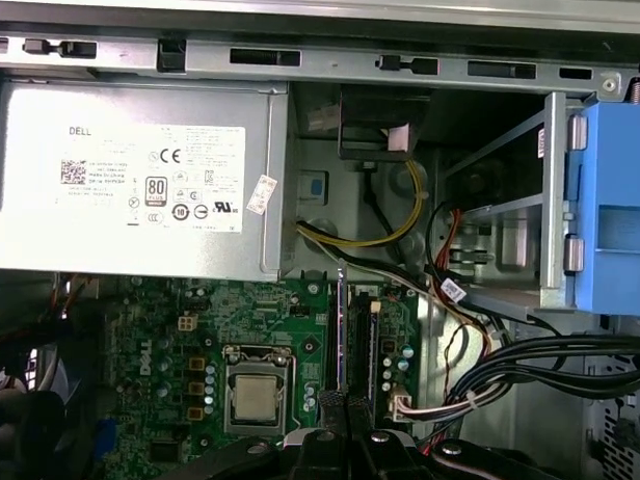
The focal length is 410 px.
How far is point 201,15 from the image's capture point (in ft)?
0.496

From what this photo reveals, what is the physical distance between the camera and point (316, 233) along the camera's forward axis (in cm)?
29.1

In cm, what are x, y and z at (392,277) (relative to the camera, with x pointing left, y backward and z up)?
(-5.4, -30.8, -2.8)

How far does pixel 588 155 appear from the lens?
15.9 centimetres

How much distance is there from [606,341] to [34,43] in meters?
0.295

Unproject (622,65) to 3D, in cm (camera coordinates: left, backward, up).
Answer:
(-11.8, -16.0, 6.8)

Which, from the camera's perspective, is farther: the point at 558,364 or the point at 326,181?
the point at 326,181

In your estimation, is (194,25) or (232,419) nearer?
(194,25)

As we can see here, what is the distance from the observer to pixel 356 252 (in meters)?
0.312

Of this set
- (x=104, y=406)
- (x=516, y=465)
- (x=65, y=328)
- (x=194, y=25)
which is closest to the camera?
(x=516, y=465)

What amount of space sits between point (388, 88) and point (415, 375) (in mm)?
217

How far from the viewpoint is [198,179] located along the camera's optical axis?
16.6 cm

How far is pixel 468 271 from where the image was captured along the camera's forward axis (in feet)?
1.022

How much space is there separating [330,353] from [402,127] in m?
0.184

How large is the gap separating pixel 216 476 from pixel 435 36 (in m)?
0.158

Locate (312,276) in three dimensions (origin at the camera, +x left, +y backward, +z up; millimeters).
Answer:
(6, -314, -28)

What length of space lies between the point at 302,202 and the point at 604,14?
21.0 centimetres

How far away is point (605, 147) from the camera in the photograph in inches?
6.12

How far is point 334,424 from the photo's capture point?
126 mm

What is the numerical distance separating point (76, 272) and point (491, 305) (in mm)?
192

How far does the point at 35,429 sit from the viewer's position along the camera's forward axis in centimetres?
20.1

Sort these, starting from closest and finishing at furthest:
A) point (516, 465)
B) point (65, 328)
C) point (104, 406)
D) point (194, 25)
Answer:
point (516, 465)
point (194, 25)
point (65, 328)
point (104, 406)

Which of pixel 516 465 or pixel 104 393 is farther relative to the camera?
pixel 104 393
